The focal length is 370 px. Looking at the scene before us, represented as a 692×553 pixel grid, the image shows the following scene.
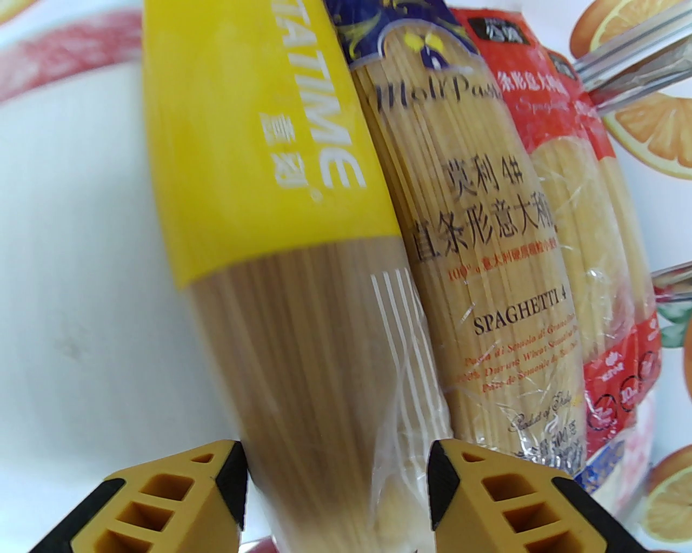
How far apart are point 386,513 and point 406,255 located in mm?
83

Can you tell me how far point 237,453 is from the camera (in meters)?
0.084

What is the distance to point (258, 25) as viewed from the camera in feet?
0.336

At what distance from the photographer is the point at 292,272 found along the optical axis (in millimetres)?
94

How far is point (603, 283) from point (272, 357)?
159mm

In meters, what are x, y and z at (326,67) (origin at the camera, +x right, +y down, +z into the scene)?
(-0.003, -0.072, 0.110)

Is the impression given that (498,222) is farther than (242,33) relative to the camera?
Yes

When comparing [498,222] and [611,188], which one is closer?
[498,222]

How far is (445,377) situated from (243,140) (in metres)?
0.099

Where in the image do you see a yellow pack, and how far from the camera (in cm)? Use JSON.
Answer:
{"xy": [260, 161], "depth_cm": 9.5}

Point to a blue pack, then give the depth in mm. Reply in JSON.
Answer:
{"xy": [476, 242], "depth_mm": 120}

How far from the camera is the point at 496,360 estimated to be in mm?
116

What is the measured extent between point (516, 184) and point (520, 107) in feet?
0.189

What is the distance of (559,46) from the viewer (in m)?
0.366

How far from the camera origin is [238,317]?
0.303ft

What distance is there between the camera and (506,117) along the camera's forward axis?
5.18 inches

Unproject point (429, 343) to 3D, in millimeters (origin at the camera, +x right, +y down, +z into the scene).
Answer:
(30, 20, 113)

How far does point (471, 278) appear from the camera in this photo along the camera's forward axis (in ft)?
0.390

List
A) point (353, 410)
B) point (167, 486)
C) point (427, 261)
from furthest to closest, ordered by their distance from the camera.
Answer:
point (427, 261)
point (353, 410)
point (167, 486)
